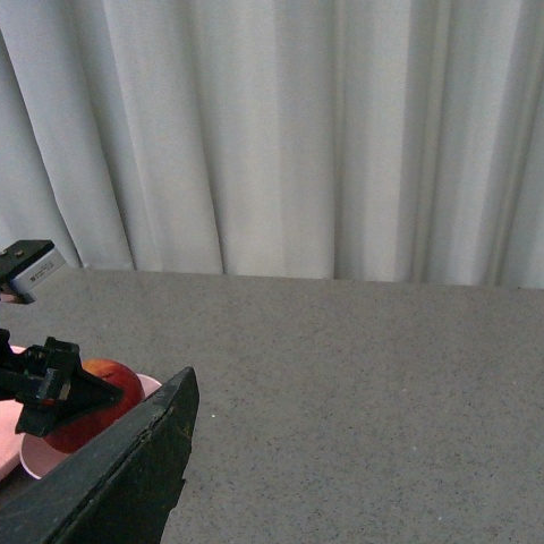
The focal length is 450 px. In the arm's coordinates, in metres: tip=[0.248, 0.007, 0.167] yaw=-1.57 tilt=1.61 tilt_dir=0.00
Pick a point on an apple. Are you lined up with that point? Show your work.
Apple: at (73, 435)
Where the gripper would land if lowered vertically: below the image
Offset right in the image ≈ -0.225 m
Offset up in the image ≈ 0.181 m
Image right, in the arm's axes = (cos(yaw), sin(yaw)) = (cos(-1.57), sin(-1.57)) = (0.001, -1.000)
Image up, in the arm's axes = (-sin(yaw), cos(yaw)) = (1.000, 0.001)
Move = offset right · image right + offset up · image up = -0.225 · (0.001, -1.000) + 0.181 · (1.000, 0.001) = (0.181, 0.225) m
New position = tip + move = (0.248, 0.007) + (0.181, 0.225) = (0.429, 0.232) m
Distance to move = √(0.181² + 0.225²) = 0.289 m
Lined up (within 0.02 m)? 0.289 ≥ 0.02, so no
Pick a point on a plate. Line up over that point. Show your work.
Plate: at (40, 458)
Where the gripper would land if lowered vertically: below the image
Offset right in the image ≈ -0.264 m
Offset up in the image ≈ 0.185 m
Image right, in the arm's axes = (cos(yaw), sin(yaw)) = (cos(-1.57), sin(-1.57)) = (0.001, -1.000)
Image up, in the arm's axes = (-sin(yaw), cos(yaw)) = (1.000, 0.001)
Move = offset right · image right + offset up · image up = -0.264 · (0.001, -1.000) + 0.185 · (1.000, 0.001) = (0.185, 0.264) m
New position = tip + move = (0.248, 0.007) + (0.185, 0.264) = (0.433, 0.271) m
Distance to move = √(0.185² + 0.264²) = 0.322 m
Lined up already (within 0.02 m)? 0.322 ≥ 0.02, so no
